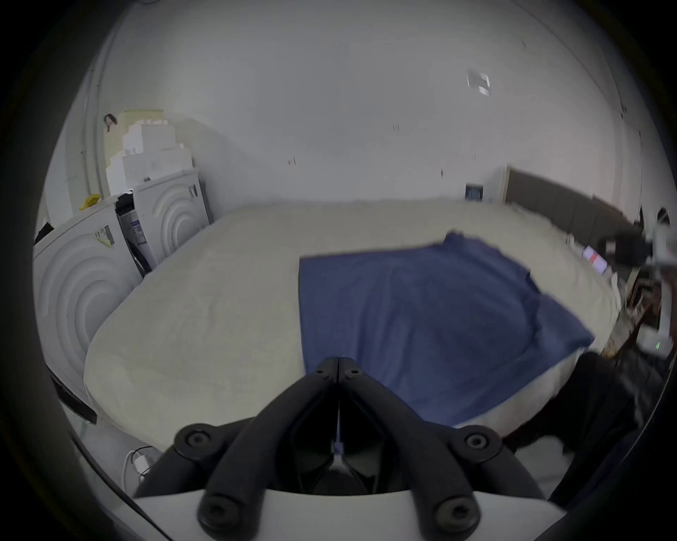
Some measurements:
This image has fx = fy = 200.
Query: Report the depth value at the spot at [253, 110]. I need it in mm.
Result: 879 mm
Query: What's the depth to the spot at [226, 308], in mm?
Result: 380 mm
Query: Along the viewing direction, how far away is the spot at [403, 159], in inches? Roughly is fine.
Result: 43 in
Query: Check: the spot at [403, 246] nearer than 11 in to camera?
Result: no
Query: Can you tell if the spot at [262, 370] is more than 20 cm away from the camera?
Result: yes
